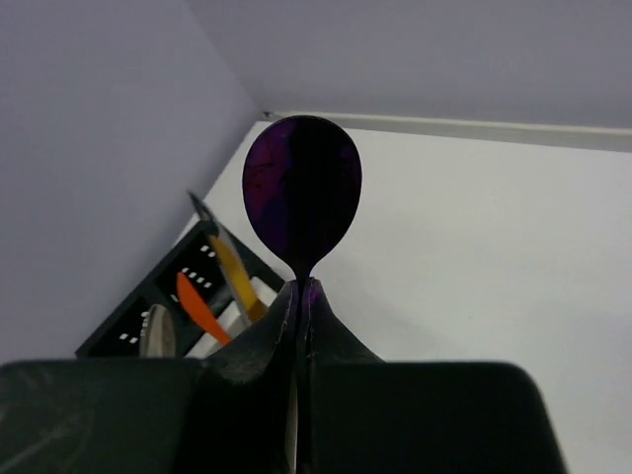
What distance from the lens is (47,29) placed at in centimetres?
44.2

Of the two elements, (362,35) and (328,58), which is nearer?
(362,35)

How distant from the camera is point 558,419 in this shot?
0.295 meters

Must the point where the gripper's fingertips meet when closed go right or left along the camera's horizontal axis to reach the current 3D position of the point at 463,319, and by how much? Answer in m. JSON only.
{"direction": "right", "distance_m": 0.141}

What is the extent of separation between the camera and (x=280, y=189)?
126 millimetres

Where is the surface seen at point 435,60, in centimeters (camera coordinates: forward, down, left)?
(46.0, -21.2, -14.0)

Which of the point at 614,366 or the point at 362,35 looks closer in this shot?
the point at 614,366

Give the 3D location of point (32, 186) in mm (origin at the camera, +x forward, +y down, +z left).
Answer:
(463, -64, 343)

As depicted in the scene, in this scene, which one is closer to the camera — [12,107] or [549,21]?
[549,21]

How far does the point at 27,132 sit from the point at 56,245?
0.141m

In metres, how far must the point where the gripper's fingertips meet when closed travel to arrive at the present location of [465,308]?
0.267

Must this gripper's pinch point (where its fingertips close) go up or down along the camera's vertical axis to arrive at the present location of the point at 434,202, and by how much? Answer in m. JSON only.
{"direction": "up", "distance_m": 0.062}

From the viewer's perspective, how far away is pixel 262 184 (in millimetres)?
125

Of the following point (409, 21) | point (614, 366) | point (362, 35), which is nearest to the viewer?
point (614, 366)

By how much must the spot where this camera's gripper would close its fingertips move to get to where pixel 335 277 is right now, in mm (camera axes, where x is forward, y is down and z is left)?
(299, 25, -25)

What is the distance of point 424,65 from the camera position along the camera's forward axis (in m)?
0.475

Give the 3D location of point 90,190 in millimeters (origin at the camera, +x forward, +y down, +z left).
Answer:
(516, -66, 304)

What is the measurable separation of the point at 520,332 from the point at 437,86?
31.6 cm

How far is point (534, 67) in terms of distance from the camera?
1.338 feet

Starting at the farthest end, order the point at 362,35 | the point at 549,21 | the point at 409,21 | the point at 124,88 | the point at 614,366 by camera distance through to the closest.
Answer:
the point at 124,88, the point at 362,35, the point at 409,21, the point at 549,21, the point at 614,366

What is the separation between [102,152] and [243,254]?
0.991ft

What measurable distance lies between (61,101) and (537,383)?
0.587 meters

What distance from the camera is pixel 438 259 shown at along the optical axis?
40.8 cm

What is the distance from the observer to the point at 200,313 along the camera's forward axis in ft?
0.978

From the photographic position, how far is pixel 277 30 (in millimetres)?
533

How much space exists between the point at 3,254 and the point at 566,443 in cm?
59.7

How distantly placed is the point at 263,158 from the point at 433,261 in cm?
32.1
